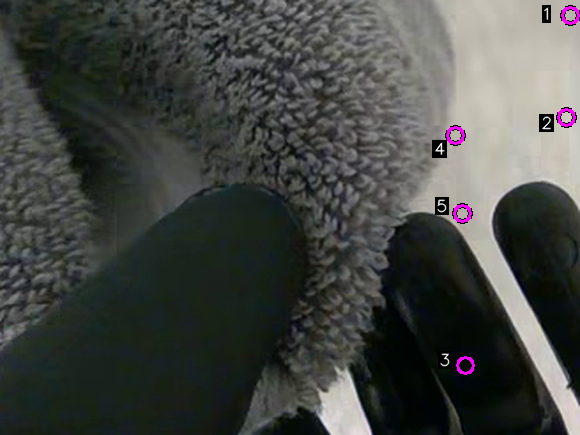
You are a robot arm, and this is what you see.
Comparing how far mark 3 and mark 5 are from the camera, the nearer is mark 3.
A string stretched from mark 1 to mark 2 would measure 85 millimeters.
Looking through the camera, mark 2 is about 572 millimeters away.
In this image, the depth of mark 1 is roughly 552 millimeters.
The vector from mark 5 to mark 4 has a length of 72 millimeters.
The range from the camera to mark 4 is 619 millimeters.
